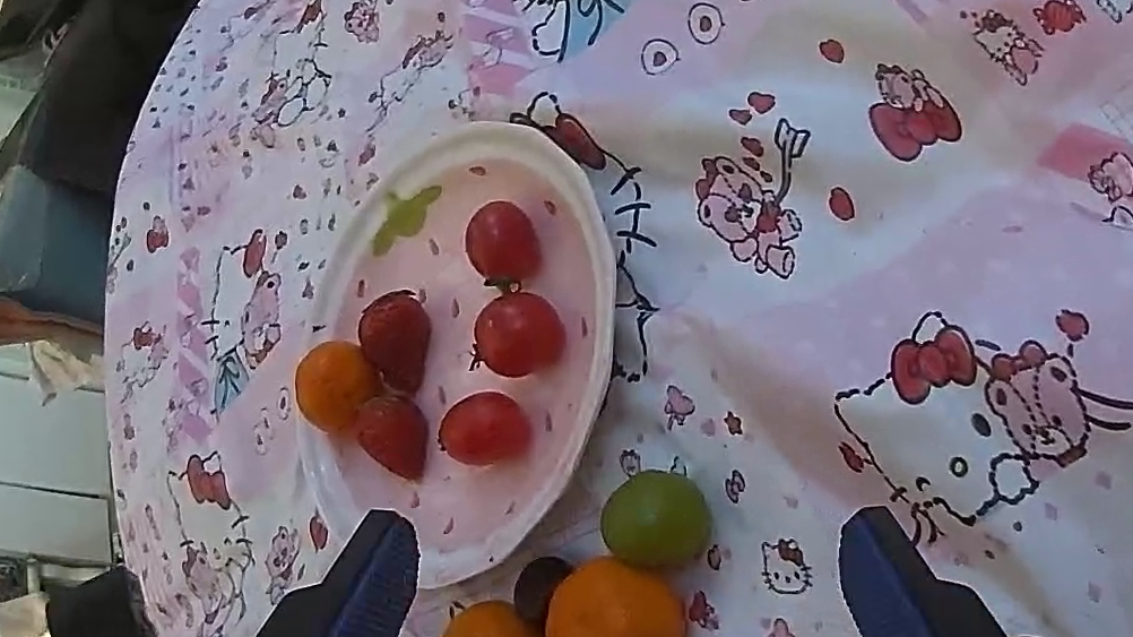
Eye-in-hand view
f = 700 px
**With the plate at [401, 241] as the goal, is the required motion of the green fruit at [653, 522] to the left or to the right in the image?**
Left

**Moving the green fruit at [653, 522] so it sits at the plate at [401, 241]: farther from the camera, or closer to the camera?**
Farther

**Along the camera's axes, how far is it from the green fruit at [653, 522] to the smooth round tomato at [520, 337] in each of left/right, up/down and forward/back?**
0.048 meters to the left, 0.055 meters up, 0.055 meters forward

**Given a 0.065 meters finger opening, is the green fruit at [653, 522] too wide? (Y/N)**
N

**Fingers open to 0.02 meters. Is the smooth round tomato at [520, 337] too wide for them? (Y/N)**
Y

**Assuming the plate at [401, 241] stays put, should the smooth round tomato at [520, 337] be carried down or up in the picture to reach it?**
Up

